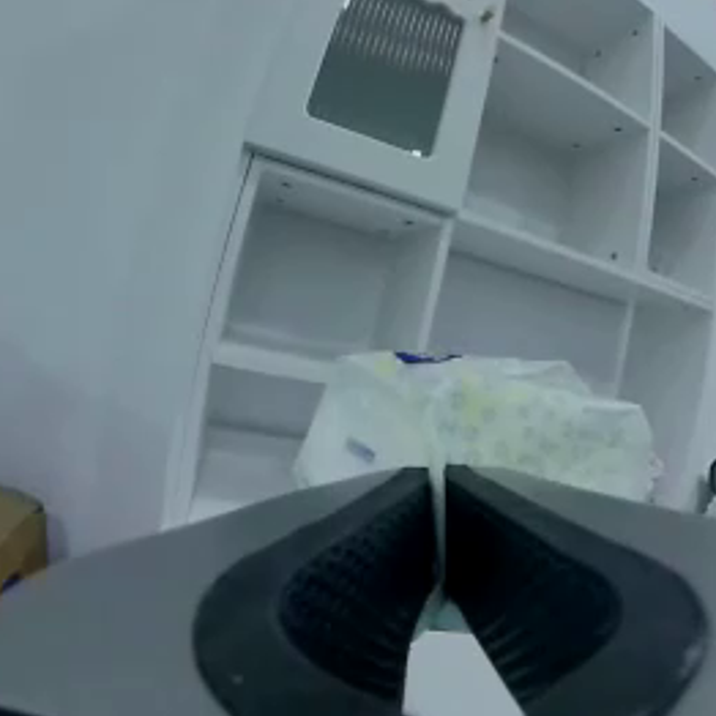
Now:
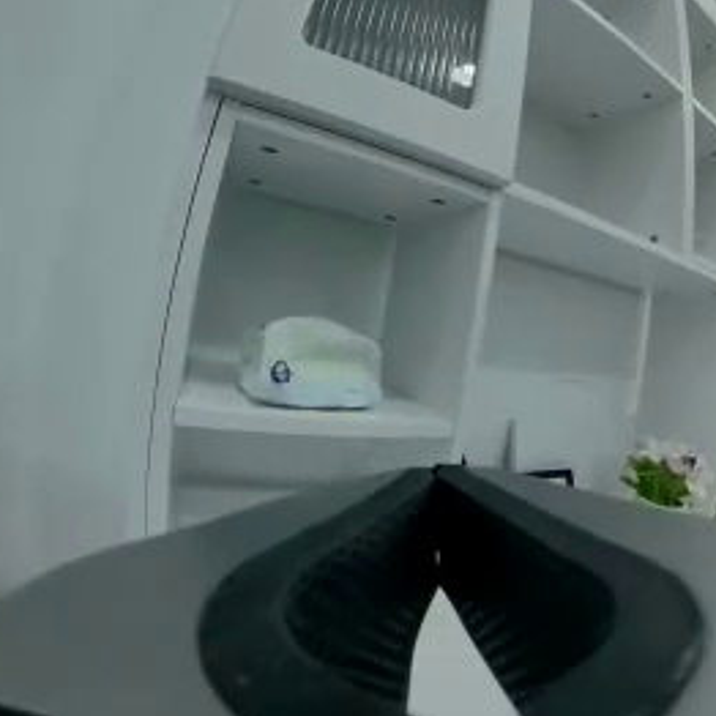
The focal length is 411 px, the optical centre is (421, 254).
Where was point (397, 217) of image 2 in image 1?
[388, 232]
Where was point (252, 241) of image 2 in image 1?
[278, 246]
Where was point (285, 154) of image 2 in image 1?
[297, 190]
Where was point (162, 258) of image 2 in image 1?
[212, 257]
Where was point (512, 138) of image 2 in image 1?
[464, 179]
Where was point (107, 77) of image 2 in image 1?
[172, 118]
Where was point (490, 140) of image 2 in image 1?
[446, 181]
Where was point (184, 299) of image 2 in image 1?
[225, 284]
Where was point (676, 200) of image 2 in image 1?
[635, 224]
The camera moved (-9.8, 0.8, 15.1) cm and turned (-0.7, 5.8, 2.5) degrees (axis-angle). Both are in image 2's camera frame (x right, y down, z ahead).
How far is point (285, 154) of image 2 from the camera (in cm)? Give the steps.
Match in image 1: (297, 190)
Lens distortion: small
With the camera's turn undone = (297, 190) rotated by (0.7, -5.8, -2.5) degrees = (247, 189)
Disparity in x = 247 - 285 = -38 px
Pixels from centre = 247 - 421 = -174 px
Depth = (focal length * move right - pixels from centre * move ahead) / disparity = (411 * (-9.8) - (-174) * 15.1) / (-38) = (-4027.8 - (-2627.4)) / (-38) = -1400.4 / (-38) = 36.9 cm
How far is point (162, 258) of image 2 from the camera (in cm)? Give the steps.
Match in image 1: (212, 257)
Lens distortion: too large to triangulate
Depth by eye ~ 28.0 cm
